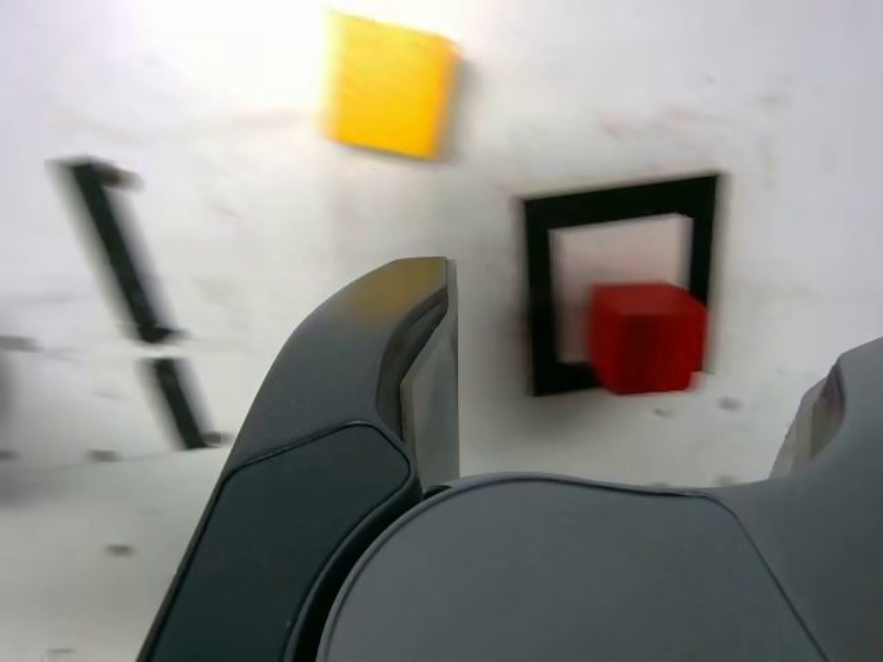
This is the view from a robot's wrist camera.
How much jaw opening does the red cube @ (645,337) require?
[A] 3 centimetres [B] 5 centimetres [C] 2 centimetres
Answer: [B] 5 centimetres
